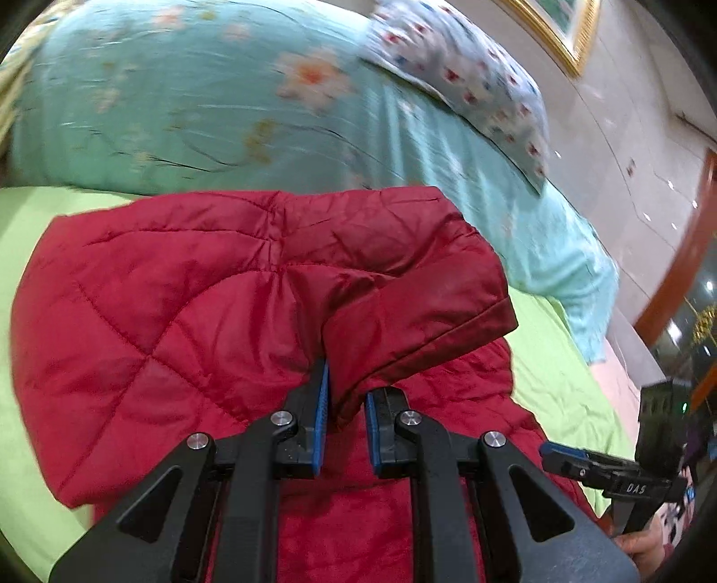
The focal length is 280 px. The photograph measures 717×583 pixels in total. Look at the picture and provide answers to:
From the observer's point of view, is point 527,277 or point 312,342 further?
point 527,277

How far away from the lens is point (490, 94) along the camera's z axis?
34.2cm

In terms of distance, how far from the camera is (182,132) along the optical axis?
0.841 feet

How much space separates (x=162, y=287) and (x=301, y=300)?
0.226 feet

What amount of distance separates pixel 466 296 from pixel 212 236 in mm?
125

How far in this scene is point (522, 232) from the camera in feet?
1.893

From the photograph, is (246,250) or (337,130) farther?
(337,130)

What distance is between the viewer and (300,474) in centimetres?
6.3

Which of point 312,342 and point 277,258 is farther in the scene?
point 277,258

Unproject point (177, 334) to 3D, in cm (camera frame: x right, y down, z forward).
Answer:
(-7.8, 1.9, 11.0)

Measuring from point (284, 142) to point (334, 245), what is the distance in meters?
0.254

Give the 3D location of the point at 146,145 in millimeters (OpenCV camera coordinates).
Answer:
(-257, -192, 248)

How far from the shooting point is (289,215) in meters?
0.152

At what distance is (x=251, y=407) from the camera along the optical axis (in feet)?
0.354

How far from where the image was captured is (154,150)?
0.845 ft

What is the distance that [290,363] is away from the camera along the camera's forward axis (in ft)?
0.395

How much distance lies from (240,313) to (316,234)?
5.6 centimetres

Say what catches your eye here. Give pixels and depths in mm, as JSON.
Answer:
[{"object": "patterned pillow", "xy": [471, 76], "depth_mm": 313}]
